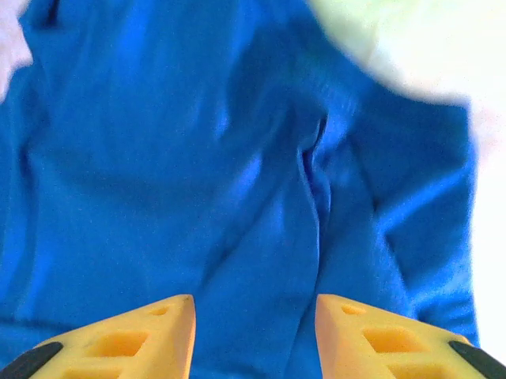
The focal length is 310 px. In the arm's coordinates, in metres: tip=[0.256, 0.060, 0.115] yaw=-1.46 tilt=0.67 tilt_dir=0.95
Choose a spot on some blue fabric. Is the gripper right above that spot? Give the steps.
Blue fabric: pixel (195, 148)
Where the gripper would land: (341, 251)
Error right in the image ≈ -0.107 m
Error up in the image ≈ 0.065 m
Image right, in the arm's axes = (cos(yaw), sin(yaw)) = (cos(-1.46), sin(-1.46)) = (0.111, -0.994)
Image up, in the arm's axes = (-sin(yaw), cos(yaw)) = (0.994, 0.111)
Move = error right × image right + error up × image up = -0.107 × (0.111, -0.994) + 0.065 × (0.994, 0.111) = (0.053, 0.114) m
Target = tip + move = (0.256, 0.060) + (0.053, 0.114) = (0.309, 0.174) m
Distance to move = √(0.053² + 0.114²) = 0.126 m
Lined up (within 0.02 m)? 0.126 ≥ 0.02, so no
